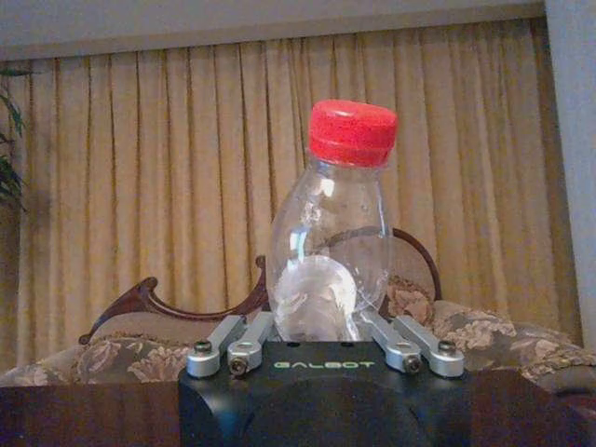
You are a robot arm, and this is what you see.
lens-to-pixel (231, 44) distance	233 cm
lens-to-pixel (416, 148) distance	224 cm
lens-to-pixel (66, 284) distance	228 cm
lens-to-pixel (522, 73) distance	225 cm
lens-to-pixel (576, 379) distance	78 cm
lens-to-pixel (45, 67) distance	238 cm
camera-to-pixel (561, 221) distance	215 cm
